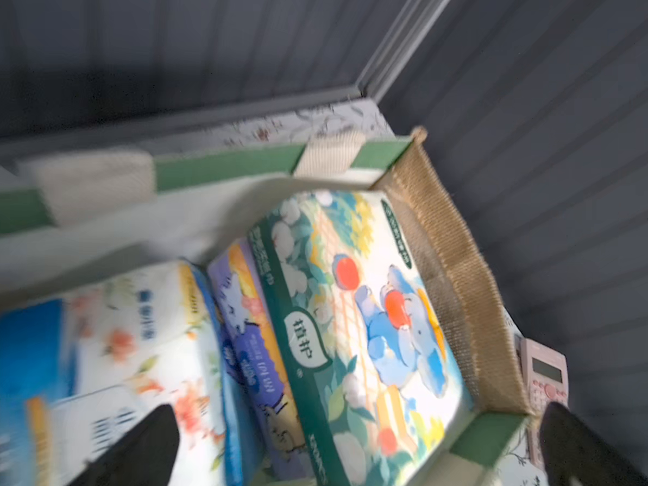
### From the camera, how far is the white-blue-orange pack at (101, 352)?
About 178 mm from the camera.

### how far between the purple pack at (245, 341) and the white-blue-orange pack at (101, 352)
About 73 mm, straight-line.

### Where along the depth axis is the purple pack at (245, 341), counting from the camera?
About 227 mm from the camera.

